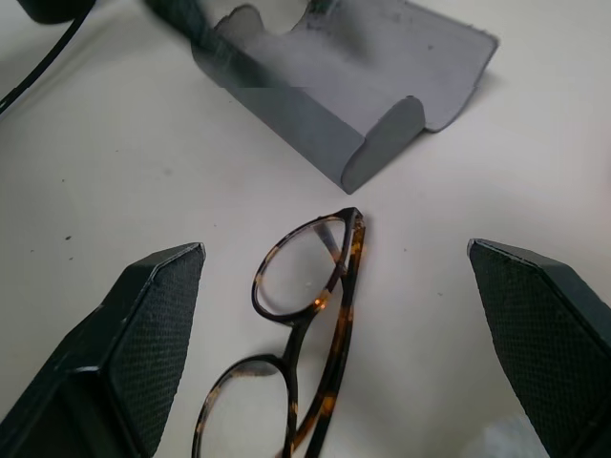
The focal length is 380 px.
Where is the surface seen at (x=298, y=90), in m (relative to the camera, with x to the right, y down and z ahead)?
(-0.001, -0.073, 0.198)

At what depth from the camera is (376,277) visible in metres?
0.164

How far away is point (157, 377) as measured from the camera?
0.069 metres

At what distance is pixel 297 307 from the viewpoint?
16.3 cm

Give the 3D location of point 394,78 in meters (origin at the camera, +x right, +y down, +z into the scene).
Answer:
(0.060, -0.095, 0.237)

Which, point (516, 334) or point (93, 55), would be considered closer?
point (516, 334)

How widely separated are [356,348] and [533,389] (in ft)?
0.269

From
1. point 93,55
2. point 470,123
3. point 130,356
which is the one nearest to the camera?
point 130,356

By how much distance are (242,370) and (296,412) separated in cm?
2.7

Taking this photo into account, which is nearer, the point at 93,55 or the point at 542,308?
the point at 542,308

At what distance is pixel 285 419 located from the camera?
14.0 cm

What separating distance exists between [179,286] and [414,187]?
0.140 m

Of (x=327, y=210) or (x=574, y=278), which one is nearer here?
(x=574, y=278)

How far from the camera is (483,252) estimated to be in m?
0.093

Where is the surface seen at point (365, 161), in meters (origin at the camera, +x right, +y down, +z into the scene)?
(0.032, -0.033, 0.186)

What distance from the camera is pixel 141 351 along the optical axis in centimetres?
6.5

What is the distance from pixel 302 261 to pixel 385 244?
3.9 cm

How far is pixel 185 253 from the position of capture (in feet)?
0.286

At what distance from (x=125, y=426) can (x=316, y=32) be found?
28.2 cm

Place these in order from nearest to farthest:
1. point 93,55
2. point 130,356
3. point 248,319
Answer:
point 130,356 < point 248,319 < point 93,55

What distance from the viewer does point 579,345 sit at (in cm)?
6.2

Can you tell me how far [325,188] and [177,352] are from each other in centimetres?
13.3

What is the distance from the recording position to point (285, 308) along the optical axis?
0.163 metres
